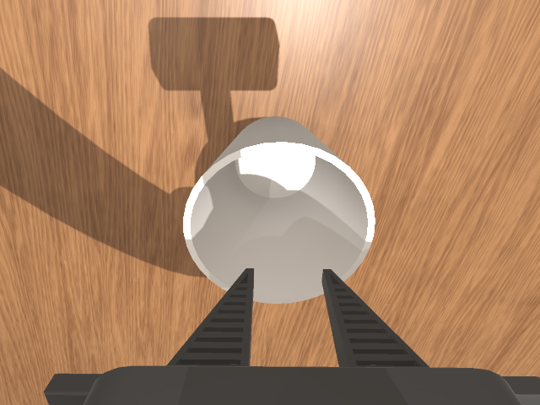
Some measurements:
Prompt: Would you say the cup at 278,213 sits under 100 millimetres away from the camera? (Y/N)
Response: N

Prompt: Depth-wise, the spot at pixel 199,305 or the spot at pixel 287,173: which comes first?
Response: the spot at pixel 287,173

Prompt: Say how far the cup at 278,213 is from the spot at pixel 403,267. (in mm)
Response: 120 millimetres

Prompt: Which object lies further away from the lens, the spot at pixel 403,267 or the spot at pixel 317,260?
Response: the spot at pixel 403,267

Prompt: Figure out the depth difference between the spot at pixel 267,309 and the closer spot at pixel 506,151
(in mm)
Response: 66 millimetres

